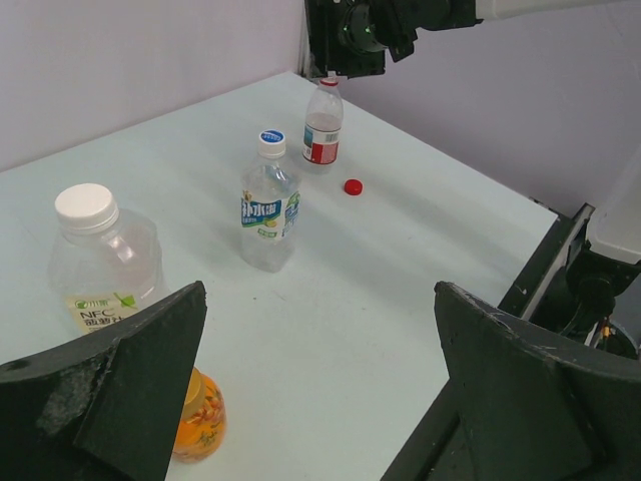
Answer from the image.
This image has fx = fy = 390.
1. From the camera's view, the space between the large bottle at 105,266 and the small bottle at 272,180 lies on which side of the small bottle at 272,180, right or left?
Left
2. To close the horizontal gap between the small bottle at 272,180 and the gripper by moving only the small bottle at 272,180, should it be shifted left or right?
Right
